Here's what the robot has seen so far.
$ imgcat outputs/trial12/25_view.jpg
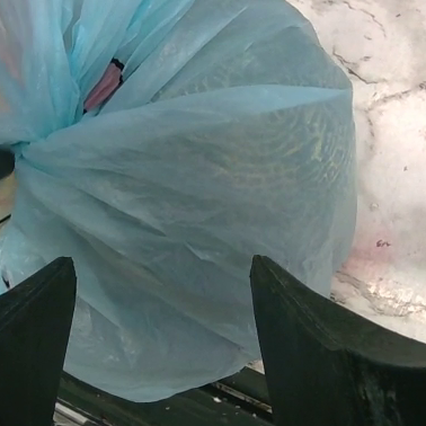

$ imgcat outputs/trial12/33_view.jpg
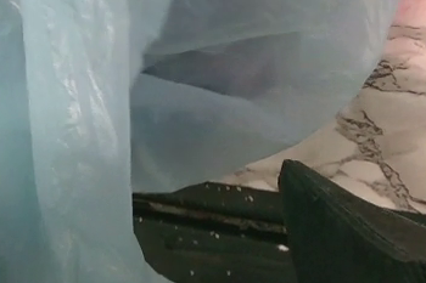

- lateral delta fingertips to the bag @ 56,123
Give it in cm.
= left: 2.1
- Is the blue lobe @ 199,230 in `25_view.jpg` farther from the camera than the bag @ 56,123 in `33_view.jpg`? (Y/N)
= Y
